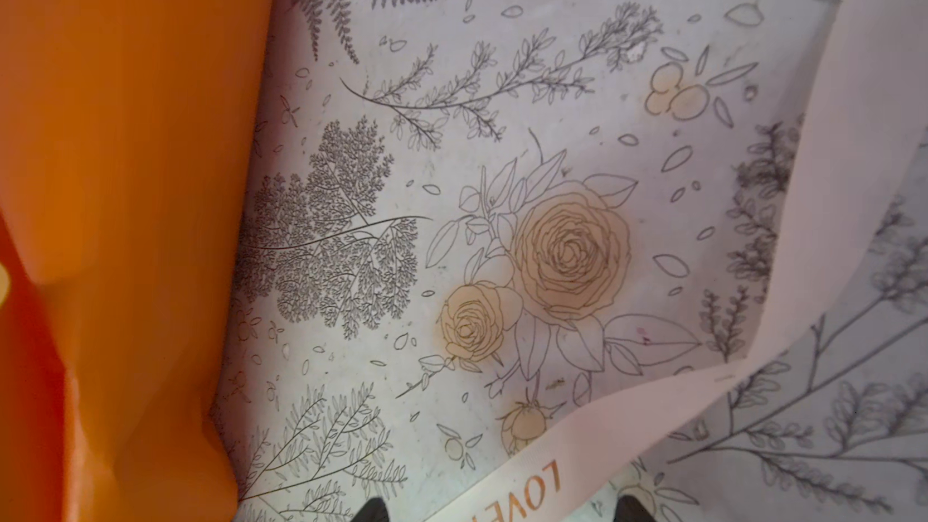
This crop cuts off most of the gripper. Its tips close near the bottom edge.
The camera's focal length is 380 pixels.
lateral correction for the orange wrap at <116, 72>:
left
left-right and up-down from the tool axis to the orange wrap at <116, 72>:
left 12.0 cm / up 9.6 cm
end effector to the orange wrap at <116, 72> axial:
7.6 cm
